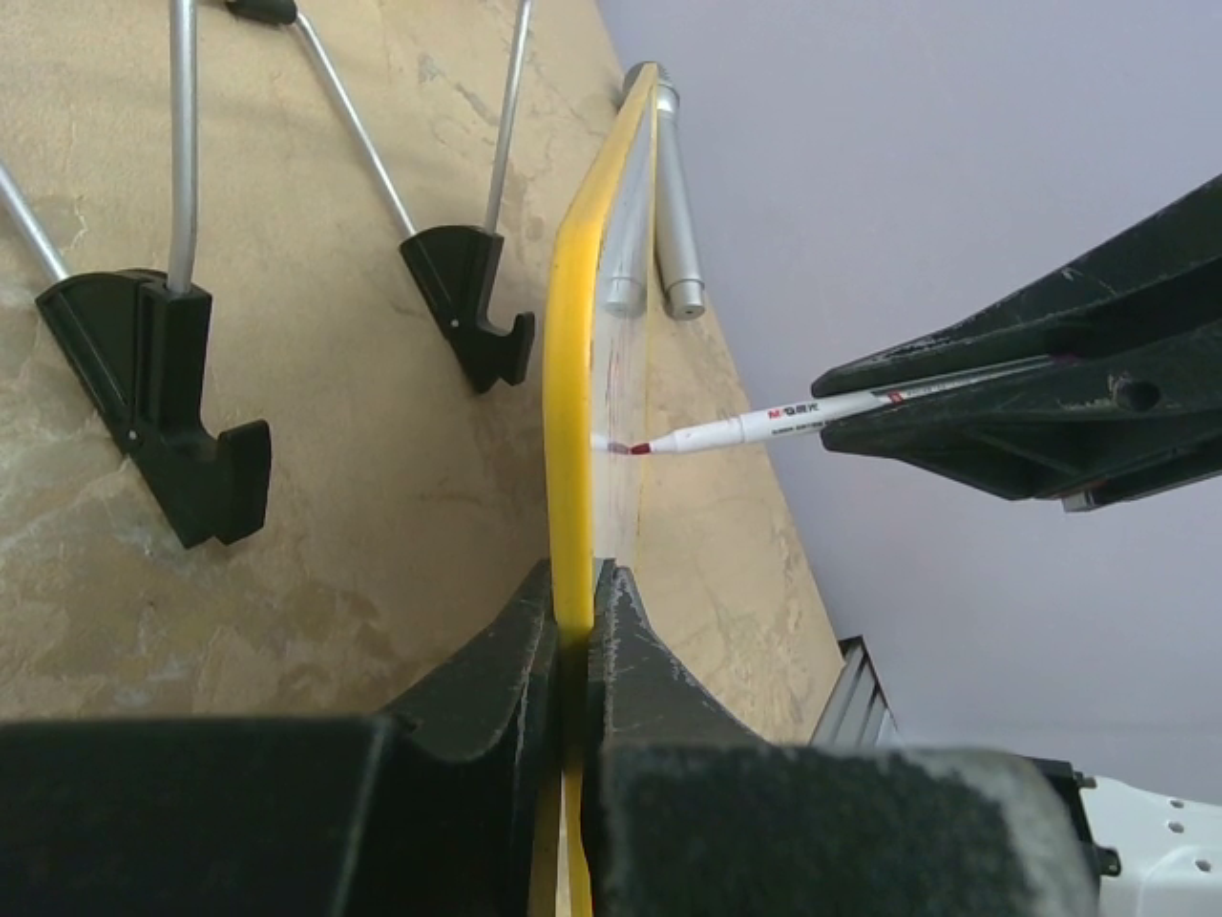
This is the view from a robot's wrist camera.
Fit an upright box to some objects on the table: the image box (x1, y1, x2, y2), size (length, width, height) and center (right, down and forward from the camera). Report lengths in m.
1. black plastic hook stand: [36, 269, 271, 548], [0.072, 0.014, 0.038], [-0.109, -0.013, 0.185] m

